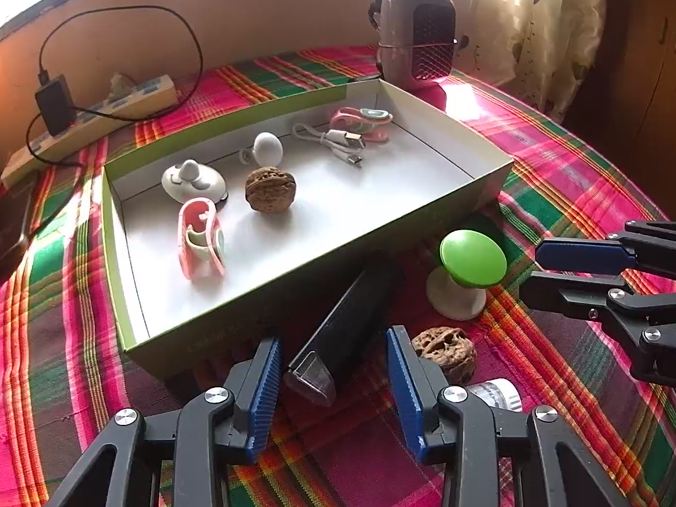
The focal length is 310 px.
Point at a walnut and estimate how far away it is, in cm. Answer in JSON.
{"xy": [269, 186], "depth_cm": 16.7}
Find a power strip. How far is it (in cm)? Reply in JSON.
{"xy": [156, 95], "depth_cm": 28.2}
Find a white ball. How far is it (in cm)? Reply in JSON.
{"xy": [269, 152], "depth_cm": 19.5}
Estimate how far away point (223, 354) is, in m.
0.128
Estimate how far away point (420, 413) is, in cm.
7.3
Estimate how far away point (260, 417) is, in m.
0.076
